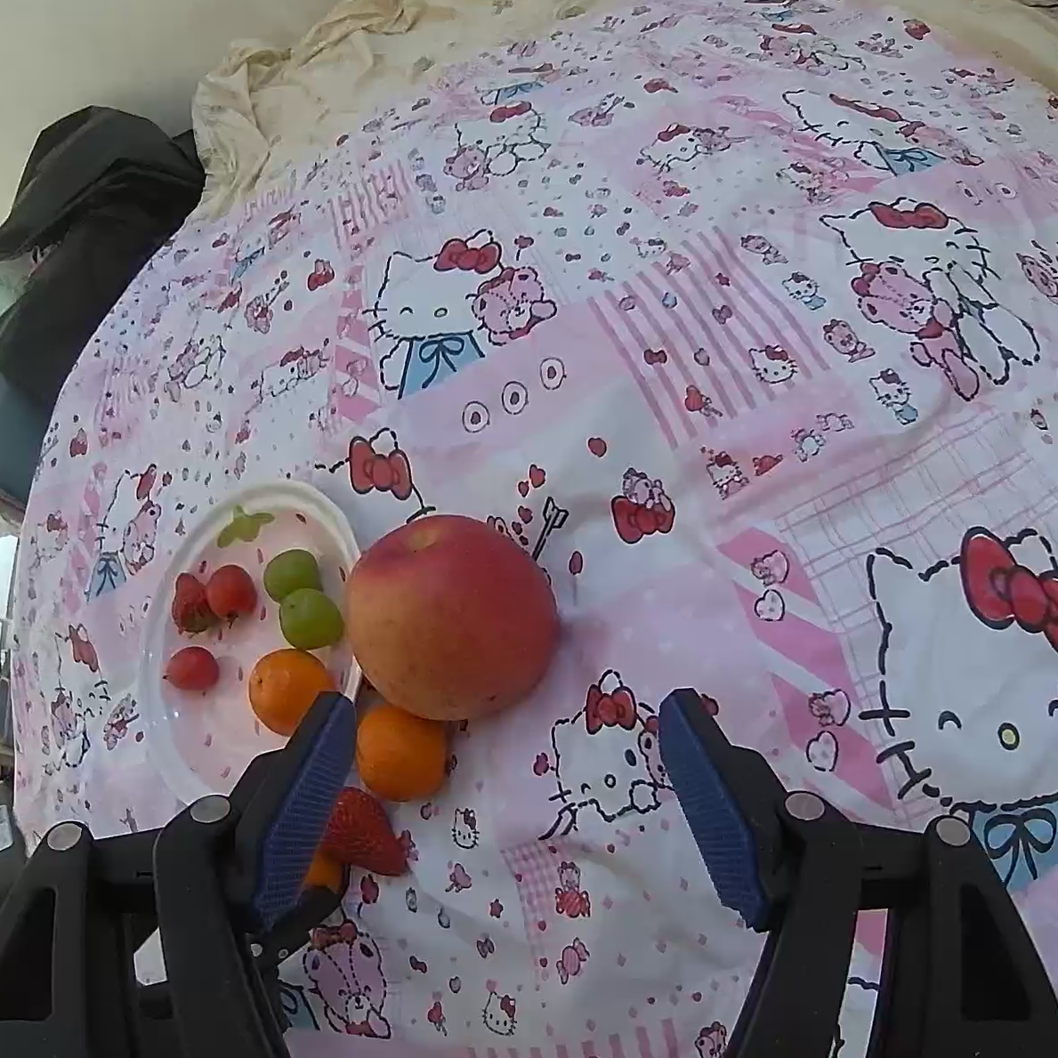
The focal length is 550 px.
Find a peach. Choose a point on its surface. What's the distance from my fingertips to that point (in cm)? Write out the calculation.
Where the fingertips would meet: pixel (510, 709), depth: about 12.9 cm
Peach: pixel (451, 615), depth: about 18.2 cm
Ahead = object depth - fingertip depth = 18.2 - 12.9 = 5.3 cm
Right of the fingertips: about -1.9 cm
Down from the fingertips: about -1.8 cm
Straight-line distance = sqrt(ahead^2 + right^2 + down^2) = sqrt(5.3^2 + (-1.9)^2 + (-1.8)^2) = 5.9 cm
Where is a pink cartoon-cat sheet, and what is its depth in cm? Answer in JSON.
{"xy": [837, 370], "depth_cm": 18.6}
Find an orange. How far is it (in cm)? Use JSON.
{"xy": [284, 683], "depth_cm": 23.9}
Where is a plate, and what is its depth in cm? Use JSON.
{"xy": [205, 736], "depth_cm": 29.0}
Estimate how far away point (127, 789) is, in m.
0.283
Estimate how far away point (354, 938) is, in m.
0.200
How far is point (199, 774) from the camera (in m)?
0.267
